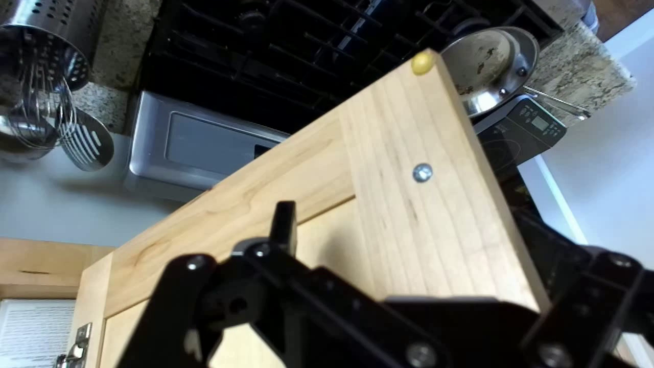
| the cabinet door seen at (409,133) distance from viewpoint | 16.2 cm. |
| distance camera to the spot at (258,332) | 11.2 cm. |
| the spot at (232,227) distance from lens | 21.7 cm. |
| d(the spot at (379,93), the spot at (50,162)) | 70.3 cm. |
